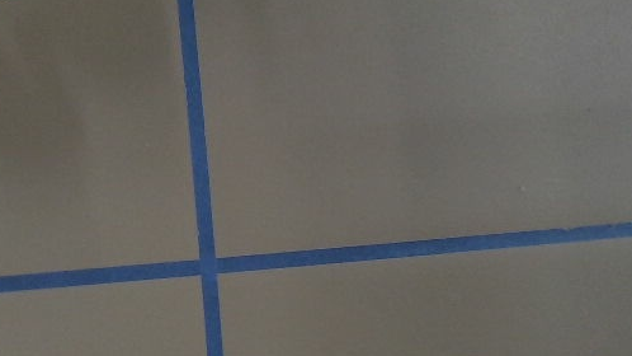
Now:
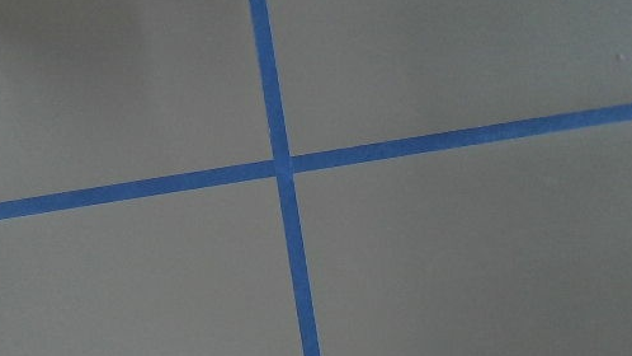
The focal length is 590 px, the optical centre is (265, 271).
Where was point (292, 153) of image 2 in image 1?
[218, 255]
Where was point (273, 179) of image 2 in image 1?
[198, 278]
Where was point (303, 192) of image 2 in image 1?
[226, 291]
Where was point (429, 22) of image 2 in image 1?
[351, 145]
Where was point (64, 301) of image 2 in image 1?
out of view
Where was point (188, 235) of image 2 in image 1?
[111, 326]
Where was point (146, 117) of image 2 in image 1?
[80, 211]
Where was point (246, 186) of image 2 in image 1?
[172, 282]
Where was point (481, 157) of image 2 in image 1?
[393, 270]
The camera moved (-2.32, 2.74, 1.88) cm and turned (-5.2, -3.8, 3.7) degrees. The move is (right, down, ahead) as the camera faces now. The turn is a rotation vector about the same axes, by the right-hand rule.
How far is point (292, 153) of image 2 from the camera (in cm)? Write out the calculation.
In image 1: (218, 255)
Lens distortion: small
Corrected for the turn = (218, 255) rotated by (5.2, 3.8, -3.7) degrees = (254, 203)
Disparity in y = 203 − 153 = 50 px
Pixels from centre = 203 − 271 = -68 px
Depth = (focal length × move down − pixels from centre × move ahead) / disparity = (590 × 2.74 − (-68) × 1.88) / 50 = (1616.6 − (-127.84)) / 50 = 1744.44 / 50 = 34.9 cm
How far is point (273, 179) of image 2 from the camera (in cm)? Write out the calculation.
In image 1: (198, 278)
Lens distortion: small
Corrected for the turn = (198, 278) rotated by (5.2, 3.8, -3.7) degrees = (236, 228)
Disparity in y = 228 − 179 = 49 px
Pixels from centre = 228 − 271 = -43 px
Depth = (focal length × move down − pixels from centre × move ahead) / disparity = (590 × 2.74 − (-43) × 1.88) / 49 = (1616.6 − (-80.84)) / 49 = 1697.44 / 49 = 34.6 cm
